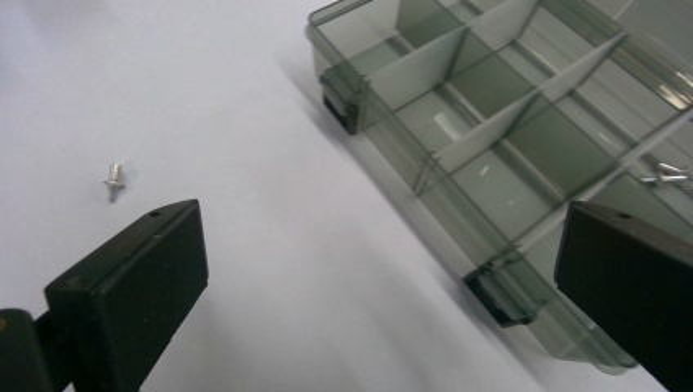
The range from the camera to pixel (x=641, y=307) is 2.7 in.
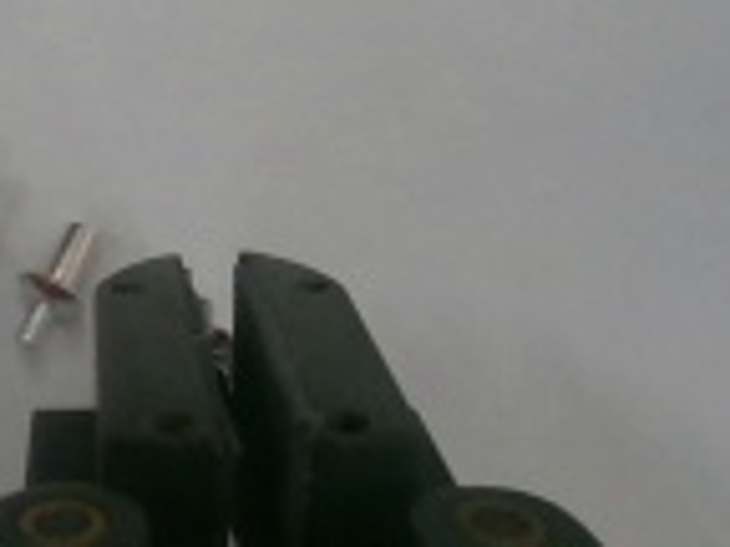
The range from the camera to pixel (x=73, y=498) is 2.9 in.
